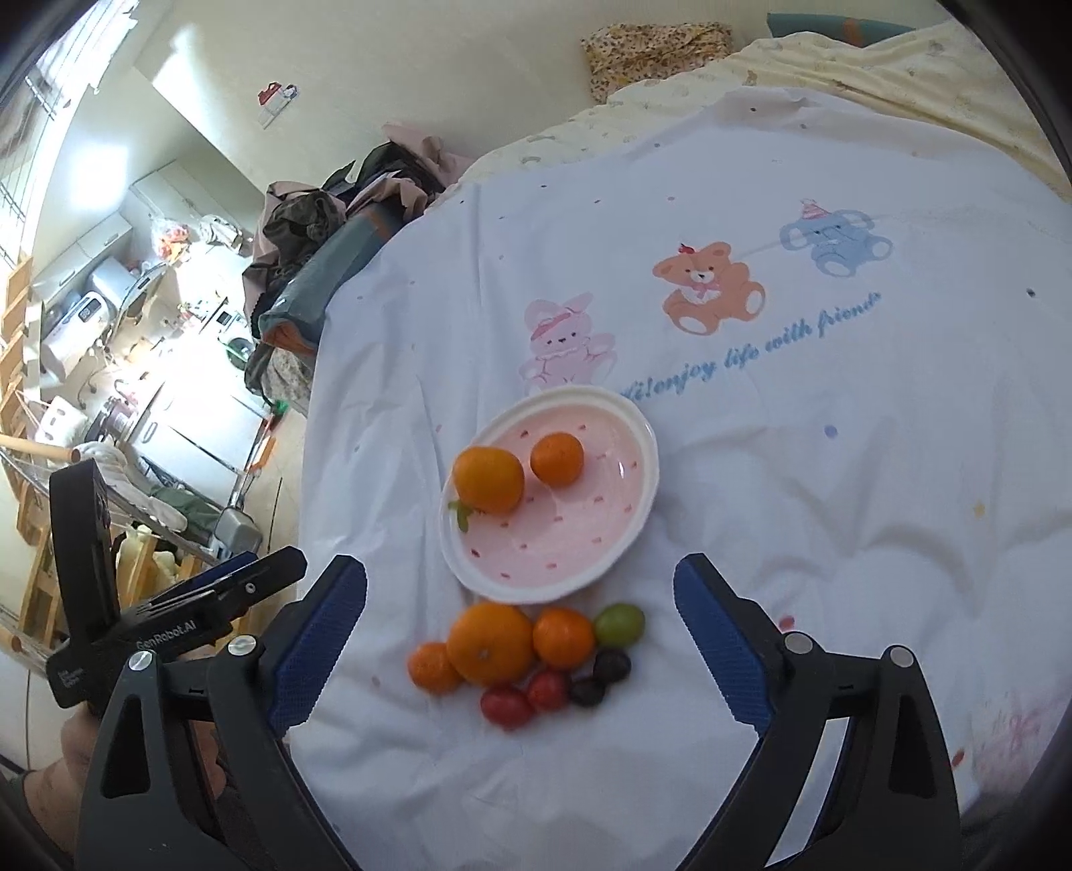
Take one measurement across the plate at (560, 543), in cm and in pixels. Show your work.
Real span ≈ 19.7 cm
Edges: (462, 583), (637, 408)
Span in the image = sqrt((637 - 462)^2 + (583 - 408)^2) = 247 px
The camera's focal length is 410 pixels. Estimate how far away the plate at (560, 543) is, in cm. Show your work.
Depth = focal length * real span / span in the image = 410 * 19.7 / 247 = 32.7 cm
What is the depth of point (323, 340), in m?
0.57
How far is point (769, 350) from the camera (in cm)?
29.0
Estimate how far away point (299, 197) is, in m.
0.73
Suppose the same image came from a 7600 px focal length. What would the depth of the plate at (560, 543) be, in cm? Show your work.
Depth = focal length * real span / span in the image = 7600 * 19.7 / 247 = 606.2 cm
